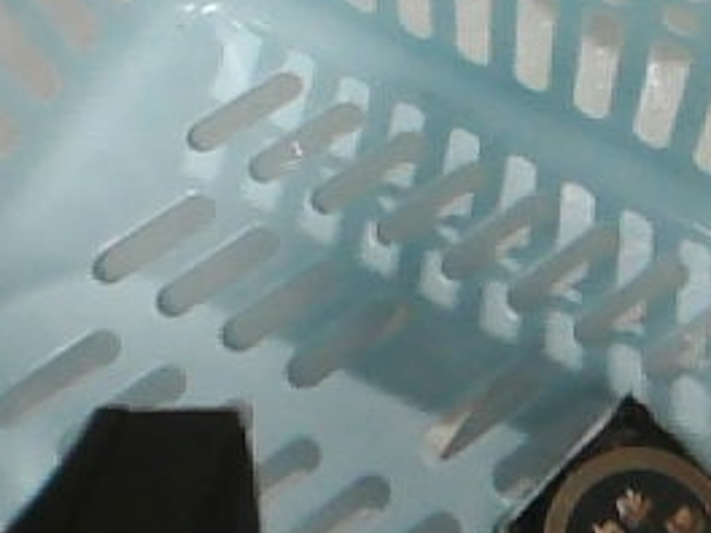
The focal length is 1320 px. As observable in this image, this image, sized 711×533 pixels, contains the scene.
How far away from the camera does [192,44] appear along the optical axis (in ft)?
1.365

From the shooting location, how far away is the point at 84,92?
0.403 metres

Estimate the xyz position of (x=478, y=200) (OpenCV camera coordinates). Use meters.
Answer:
(0.036, -0.019, 0.391)

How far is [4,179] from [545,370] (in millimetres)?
161

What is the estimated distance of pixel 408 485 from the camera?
0.366 meters

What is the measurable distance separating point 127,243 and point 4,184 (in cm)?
3.7

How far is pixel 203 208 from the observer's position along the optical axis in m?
0.399

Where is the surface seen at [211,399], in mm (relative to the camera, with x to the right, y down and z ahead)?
(-39, 36, 381)

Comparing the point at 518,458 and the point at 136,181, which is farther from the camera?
the point at 136,181

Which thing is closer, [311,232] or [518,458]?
[518,458]

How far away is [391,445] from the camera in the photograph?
1.214ft

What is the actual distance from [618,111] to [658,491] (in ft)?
0.339

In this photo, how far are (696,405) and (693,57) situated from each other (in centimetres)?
10.2

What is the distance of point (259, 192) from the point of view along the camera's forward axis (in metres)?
0.399

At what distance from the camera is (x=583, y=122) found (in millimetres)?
377

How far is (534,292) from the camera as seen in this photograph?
1.245 ft

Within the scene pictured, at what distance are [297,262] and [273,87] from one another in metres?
0.058

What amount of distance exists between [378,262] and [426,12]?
74 millimetres

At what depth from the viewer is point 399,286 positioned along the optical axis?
0.385 metres

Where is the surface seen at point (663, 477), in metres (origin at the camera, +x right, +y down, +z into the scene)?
(0.077, 0.053, 0.332)
